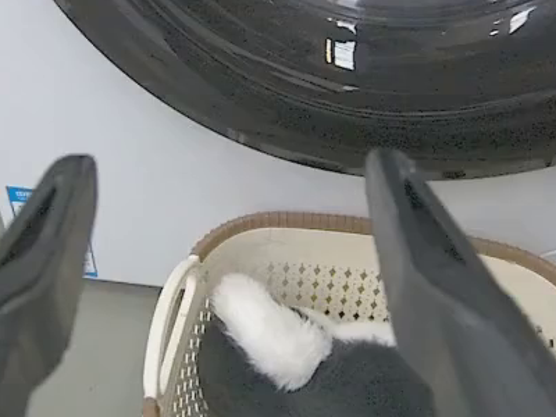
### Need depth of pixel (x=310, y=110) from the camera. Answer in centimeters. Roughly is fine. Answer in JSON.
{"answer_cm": 43}

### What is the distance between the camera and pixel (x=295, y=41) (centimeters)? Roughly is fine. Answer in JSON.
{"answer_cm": 41}

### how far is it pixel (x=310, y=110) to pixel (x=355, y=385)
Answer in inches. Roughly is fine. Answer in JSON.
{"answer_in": 8}

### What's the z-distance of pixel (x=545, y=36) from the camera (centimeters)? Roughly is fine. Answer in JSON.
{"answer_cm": 40}

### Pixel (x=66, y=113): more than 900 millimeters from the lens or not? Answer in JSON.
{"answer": false}

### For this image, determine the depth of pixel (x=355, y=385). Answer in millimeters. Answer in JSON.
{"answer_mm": 481}

